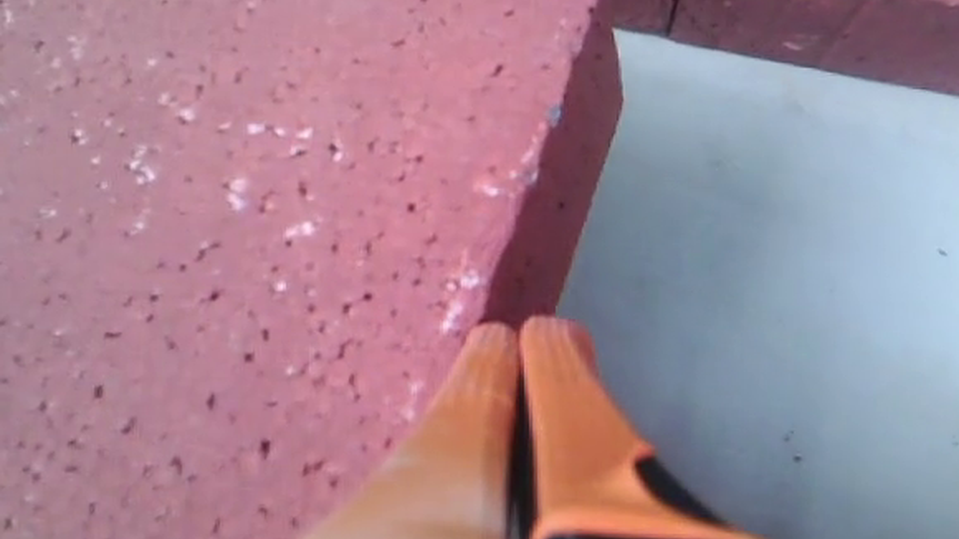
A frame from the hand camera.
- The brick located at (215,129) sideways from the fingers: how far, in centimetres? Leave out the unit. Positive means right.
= -5.0
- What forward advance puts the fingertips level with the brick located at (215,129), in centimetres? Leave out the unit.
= 2.7
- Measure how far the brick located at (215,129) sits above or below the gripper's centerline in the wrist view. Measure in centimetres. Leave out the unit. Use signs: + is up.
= 3.0
